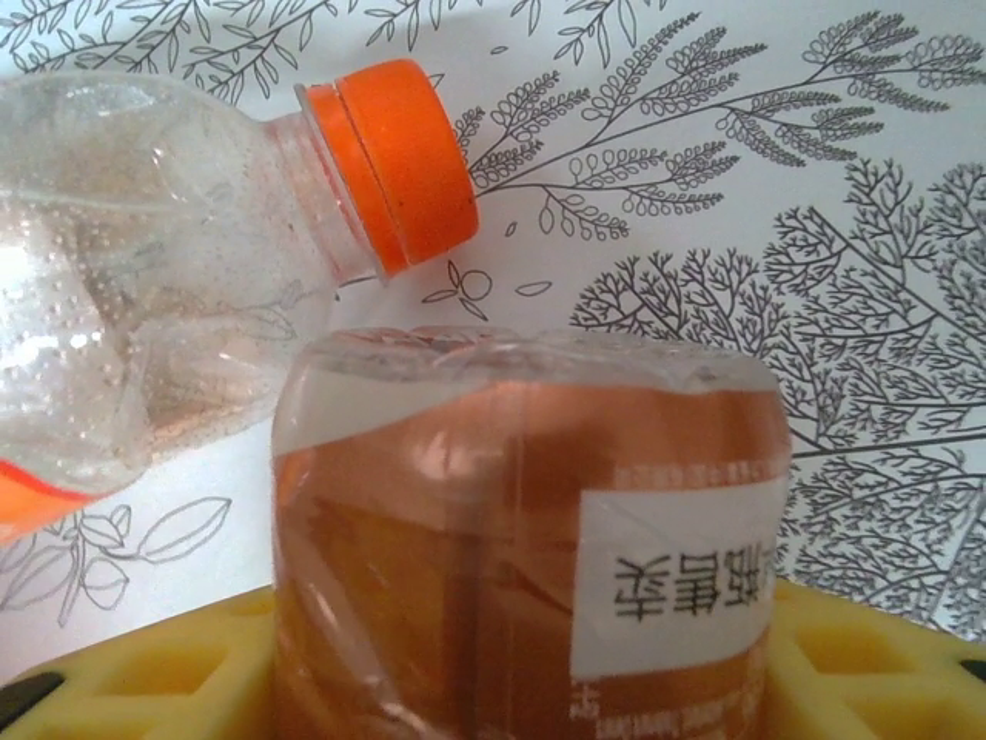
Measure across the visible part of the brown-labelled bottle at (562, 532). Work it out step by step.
True size ≈ 5.0 cm
Edges: (273, 532), (775, 532)
Size in the image = 775 - 273 = 502 px
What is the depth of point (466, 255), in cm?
11.4
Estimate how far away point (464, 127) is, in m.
0.115
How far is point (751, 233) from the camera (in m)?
0.111
